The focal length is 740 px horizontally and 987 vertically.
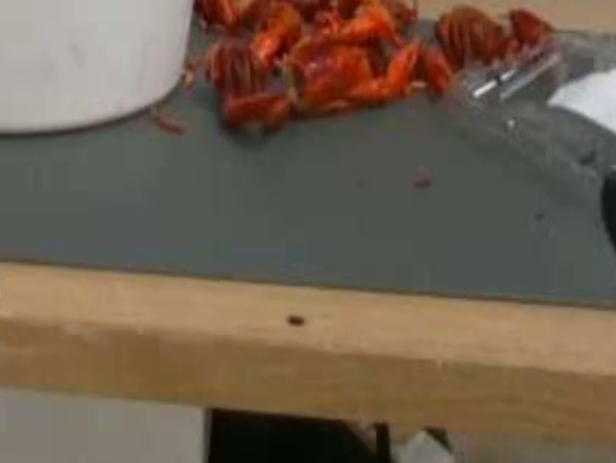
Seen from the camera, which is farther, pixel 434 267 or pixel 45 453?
pixel 45 453

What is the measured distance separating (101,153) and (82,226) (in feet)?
0.21

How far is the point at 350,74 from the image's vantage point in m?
0.42

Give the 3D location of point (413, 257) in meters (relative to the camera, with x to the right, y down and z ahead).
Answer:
(0.039, 0.007, 0.295)

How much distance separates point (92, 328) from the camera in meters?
0.24

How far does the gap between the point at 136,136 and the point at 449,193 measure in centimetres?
15.5

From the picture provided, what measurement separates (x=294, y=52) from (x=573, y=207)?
15.4 centimetres

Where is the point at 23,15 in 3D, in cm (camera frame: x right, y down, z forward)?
(-13.3, -7.5, 32.4)

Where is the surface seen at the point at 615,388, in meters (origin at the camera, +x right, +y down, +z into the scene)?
(0.097, 0.037, 0.251)

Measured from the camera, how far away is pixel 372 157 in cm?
37.4

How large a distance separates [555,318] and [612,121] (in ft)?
0.45

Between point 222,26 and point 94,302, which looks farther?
point 222,26

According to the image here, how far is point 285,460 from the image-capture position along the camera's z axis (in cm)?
130.1

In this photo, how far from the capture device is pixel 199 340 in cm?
24.3

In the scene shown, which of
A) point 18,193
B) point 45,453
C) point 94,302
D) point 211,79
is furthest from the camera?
point 45,453

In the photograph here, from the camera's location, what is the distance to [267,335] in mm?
245

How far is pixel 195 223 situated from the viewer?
0.30 m

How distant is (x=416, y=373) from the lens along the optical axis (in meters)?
0.25

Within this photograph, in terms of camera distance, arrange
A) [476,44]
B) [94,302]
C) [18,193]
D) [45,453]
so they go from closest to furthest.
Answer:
[94,302] < [18,193] < [476,44] < [45,453]

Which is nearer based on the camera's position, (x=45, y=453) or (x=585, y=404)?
(x=585, y=404)

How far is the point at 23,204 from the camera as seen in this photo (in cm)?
29.9

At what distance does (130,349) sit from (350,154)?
165 millimetres

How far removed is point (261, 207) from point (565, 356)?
0.13 metres
